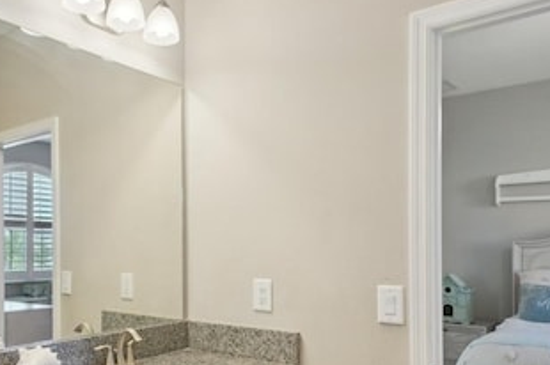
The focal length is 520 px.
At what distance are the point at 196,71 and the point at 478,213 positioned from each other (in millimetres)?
3710

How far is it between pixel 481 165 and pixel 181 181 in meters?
3.75

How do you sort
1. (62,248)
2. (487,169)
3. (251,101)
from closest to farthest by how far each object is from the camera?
(62,248)
(251,101)
(487,169)

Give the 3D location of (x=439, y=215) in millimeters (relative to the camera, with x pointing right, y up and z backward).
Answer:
(523, -118, -1867)

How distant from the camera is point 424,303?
1.80 metres

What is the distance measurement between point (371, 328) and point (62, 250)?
1.17 meters

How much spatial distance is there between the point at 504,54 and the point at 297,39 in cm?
279

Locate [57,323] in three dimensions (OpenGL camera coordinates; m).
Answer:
(-0.80, -0.52, -1.78)

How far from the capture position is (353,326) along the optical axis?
1916mm

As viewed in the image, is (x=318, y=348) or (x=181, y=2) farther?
(x=181, y=2)

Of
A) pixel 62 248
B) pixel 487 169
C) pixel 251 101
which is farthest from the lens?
pixel 487 169

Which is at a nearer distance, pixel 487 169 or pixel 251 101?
pixel 251 101

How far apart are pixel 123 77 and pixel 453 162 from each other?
13.3 ft

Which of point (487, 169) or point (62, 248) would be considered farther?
point (487, 169)

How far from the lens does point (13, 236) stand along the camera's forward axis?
1703mm

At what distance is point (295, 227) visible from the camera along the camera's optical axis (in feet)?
6.78

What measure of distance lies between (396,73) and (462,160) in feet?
12.3

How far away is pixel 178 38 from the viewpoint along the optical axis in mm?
2216

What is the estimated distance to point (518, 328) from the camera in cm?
397

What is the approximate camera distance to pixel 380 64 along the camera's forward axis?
77.9 inches

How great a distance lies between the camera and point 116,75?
2130 millimetres

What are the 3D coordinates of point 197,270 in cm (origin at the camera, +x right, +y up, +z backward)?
(-35, -39, -228)

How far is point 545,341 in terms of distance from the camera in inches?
134
